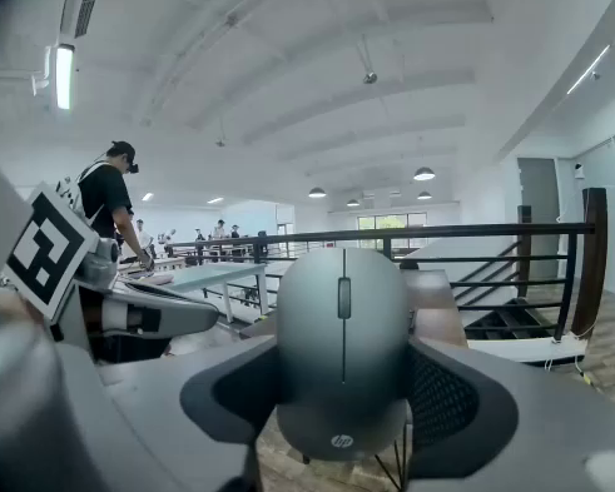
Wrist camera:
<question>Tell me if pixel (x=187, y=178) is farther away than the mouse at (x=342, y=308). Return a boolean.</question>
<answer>True</answer>
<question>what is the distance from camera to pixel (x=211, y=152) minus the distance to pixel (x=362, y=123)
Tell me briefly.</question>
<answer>It's 0.85 meters deeper.</answer>
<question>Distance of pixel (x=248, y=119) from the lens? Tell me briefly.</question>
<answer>Roughly 3.72 meters from the viewpoint.</answer>
